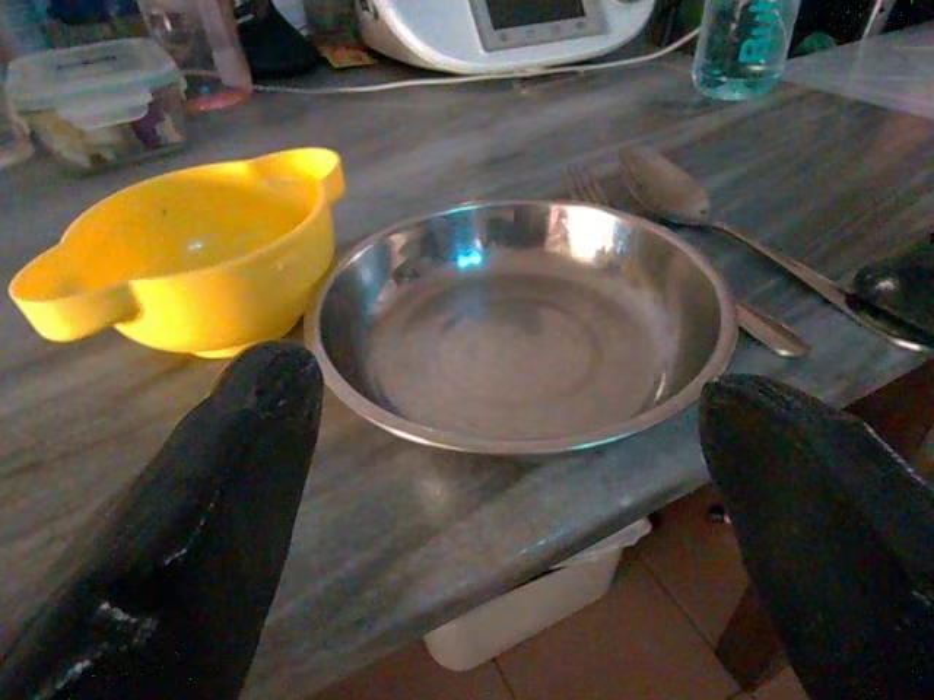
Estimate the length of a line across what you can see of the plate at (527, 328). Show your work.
Physical span ≈ 15.4 cm
Edges: (305, 328), (736, 328)
Span in the image = 736 − 305 = 431 px
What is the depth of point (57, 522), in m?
0.191
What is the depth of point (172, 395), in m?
0.235
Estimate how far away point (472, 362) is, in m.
0.242
